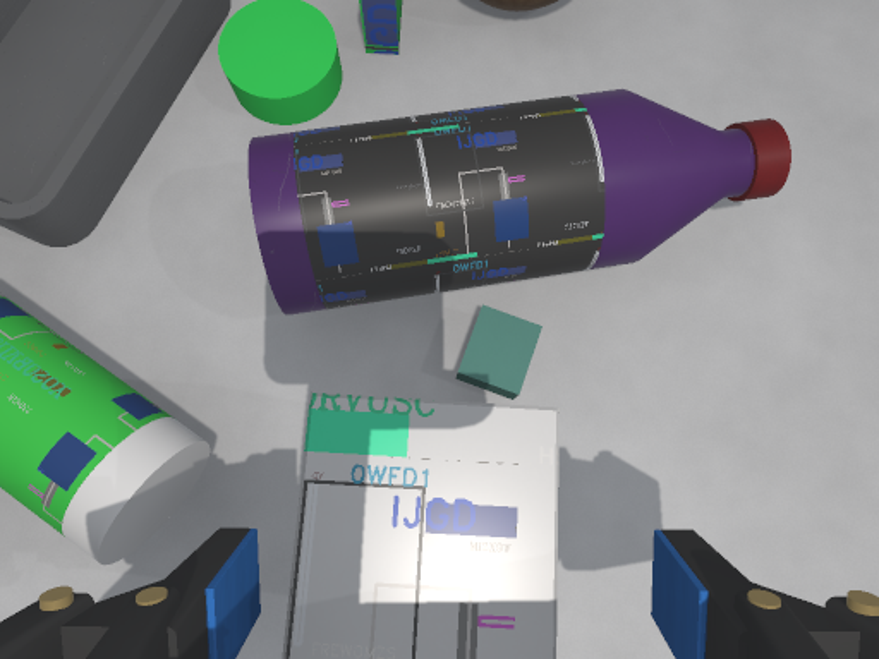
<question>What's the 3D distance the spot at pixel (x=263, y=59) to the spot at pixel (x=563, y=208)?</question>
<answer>15 centimeters</answer>
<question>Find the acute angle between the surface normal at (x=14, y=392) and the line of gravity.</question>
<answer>16 deg</answer>
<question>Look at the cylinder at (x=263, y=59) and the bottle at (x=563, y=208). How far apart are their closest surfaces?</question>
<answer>3 centimeters</answer>
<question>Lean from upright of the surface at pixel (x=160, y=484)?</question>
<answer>0 deg</answer>
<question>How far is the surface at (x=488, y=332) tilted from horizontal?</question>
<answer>0 deg</answer>
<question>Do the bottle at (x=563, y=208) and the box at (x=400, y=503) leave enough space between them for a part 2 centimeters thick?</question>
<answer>yes</answer>
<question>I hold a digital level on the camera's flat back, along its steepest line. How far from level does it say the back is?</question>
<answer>13 deg</answer>
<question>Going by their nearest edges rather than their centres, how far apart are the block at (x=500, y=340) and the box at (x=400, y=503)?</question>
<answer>2 centimeters</answer>
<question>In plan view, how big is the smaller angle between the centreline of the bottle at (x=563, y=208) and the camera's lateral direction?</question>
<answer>9 deg</answer>
